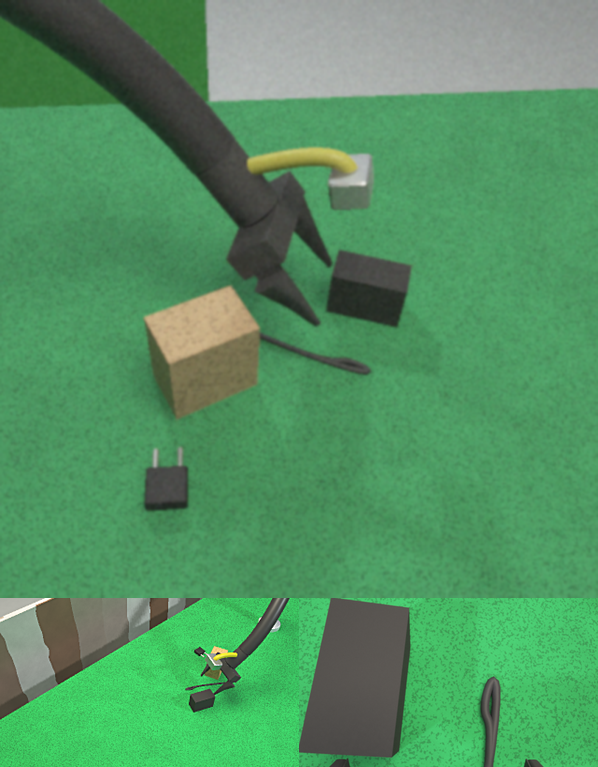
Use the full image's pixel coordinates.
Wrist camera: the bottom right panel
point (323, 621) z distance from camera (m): 0.153
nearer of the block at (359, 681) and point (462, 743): block at (359, 681)
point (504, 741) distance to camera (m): 0.152
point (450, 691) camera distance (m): 0.155
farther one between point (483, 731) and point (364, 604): point (483, 731)
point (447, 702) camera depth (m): 0.153
